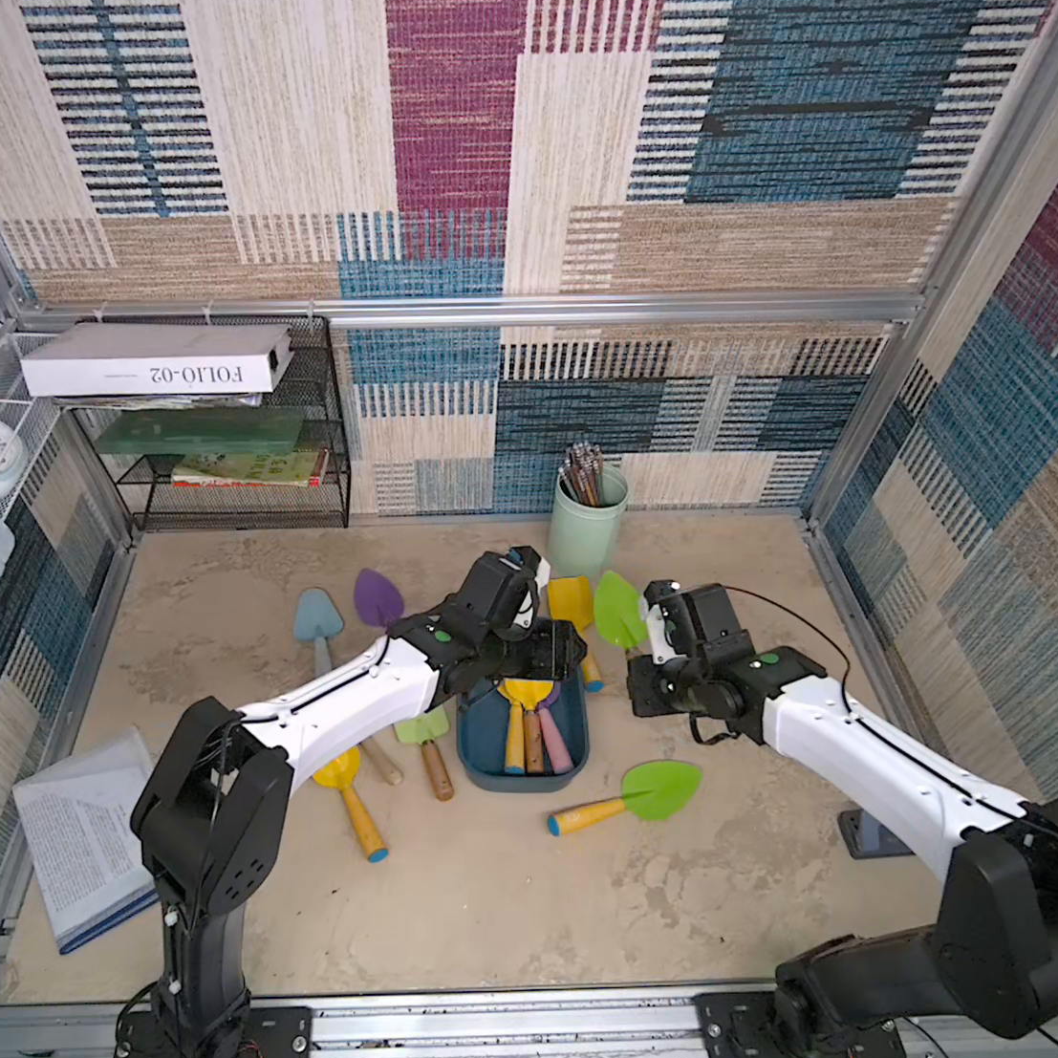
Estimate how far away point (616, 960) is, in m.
0.804
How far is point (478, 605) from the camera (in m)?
0.690
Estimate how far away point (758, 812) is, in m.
0.913
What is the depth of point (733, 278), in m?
0.952
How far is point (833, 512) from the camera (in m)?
1.232
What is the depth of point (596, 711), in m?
0.995
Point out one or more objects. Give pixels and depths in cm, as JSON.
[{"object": "white folio box", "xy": [243, 359], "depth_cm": 80.0}, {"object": "green book on shelf", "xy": [129, 434], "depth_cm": 100.7}, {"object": "colourful book on shelf", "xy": [283, 468], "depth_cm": 102.6}, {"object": "colored pencils bundle", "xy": [582, 468], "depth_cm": 105.2}, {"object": "black wire shelf rack", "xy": [278, 461], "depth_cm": 103.8}, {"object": "mint green pencil cup", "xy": [585, 540], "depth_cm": 109.1}]
